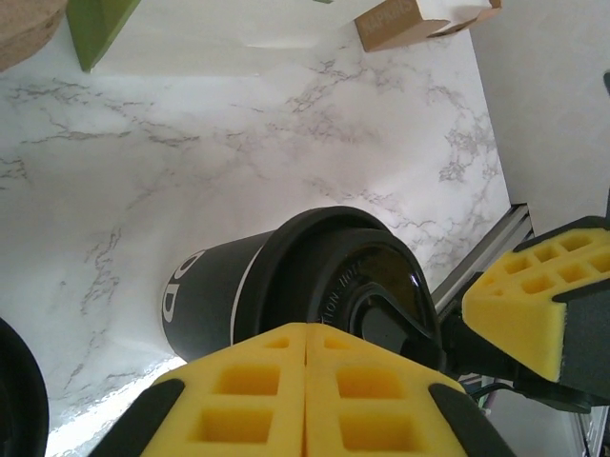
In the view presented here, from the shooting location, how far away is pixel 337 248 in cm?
11.6

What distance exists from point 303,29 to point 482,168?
38.4cm

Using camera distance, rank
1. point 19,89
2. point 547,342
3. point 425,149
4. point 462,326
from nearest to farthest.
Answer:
point 547,342 < point 19,89 < point 462,326 < point 425,149

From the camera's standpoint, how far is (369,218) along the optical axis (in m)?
0.143

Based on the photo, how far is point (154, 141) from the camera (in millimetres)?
203

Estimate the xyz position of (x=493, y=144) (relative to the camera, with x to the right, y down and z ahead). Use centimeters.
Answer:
(26.6, -11.6, 52.0)

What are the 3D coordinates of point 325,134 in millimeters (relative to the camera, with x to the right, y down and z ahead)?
(17, -73, 294)

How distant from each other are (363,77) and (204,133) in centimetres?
17.6

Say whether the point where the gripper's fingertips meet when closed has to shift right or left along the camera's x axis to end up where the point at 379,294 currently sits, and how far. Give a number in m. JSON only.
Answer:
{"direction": "right", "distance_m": 0.024}

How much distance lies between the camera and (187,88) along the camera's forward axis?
0.219 m

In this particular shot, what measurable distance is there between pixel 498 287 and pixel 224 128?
6.92 inches

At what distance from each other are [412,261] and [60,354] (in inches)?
6.28

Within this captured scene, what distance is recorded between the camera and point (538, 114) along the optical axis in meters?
0.540

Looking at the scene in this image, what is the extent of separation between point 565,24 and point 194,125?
52.6 centimetres

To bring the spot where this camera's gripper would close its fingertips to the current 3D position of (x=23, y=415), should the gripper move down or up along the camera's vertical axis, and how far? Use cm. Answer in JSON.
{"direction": "down", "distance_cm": 1.9}

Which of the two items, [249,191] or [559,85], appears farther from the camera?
[559,85]

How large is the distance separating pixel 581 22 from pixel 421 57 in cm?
24.8

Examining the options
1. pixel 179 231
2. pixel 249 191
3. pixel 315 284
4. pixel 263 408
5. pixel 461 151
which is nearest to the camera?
pixel 263 408

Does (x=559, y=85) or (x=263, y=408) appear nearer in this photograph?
(x=263, y=408)

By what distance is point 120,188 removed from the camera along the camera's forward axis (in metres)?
0.190

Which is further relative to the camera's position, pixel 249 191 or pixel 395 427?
pixel 249 191

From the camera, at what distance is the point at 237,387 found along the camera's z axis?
73 millimetres

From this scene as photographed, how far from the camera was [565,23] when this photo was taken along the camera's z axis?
1.584 ft

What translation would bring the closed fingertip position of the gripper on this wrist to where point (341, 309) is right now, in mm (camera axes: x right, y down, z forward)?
(11, -4, 19)

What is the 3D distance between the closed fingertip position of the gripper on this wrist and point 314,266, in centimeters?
2.5

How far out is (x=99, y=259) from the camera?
0.181 meters

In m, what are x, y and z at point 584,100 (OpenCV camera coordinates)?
(0.380, -0.171, 0.499)
